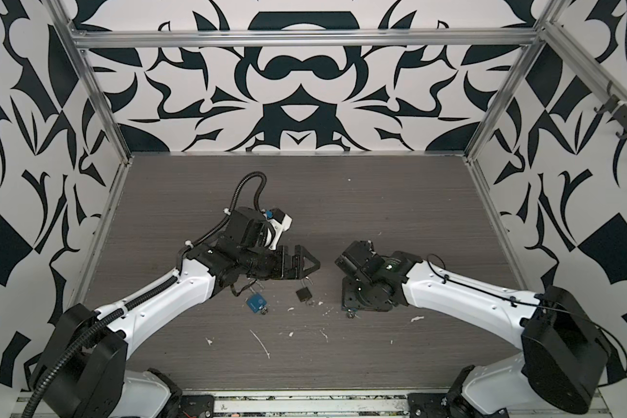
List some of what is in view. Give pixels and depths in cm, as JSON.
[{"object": "aluminium base rail", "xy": [237, 414], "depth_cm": 76.7}, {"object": "blue padlock", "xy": [256, 302], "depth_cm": 90.3}, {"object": "black padlock", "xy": [304, 293], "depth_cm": 92.6}]
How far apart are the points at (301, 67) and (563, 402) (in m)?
0.91
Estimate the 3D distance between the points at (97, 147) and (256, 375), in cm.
81.6
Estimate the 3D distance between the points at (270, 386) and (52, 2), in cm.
101.3
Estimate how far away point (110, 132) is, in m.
1.18
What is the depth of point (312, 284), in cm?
94.5
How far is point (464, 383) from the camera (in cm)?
65.0
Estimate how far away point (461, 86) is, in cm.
110.1
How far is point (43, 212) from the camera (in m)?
0.87
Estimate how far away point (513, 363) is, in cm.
54.5
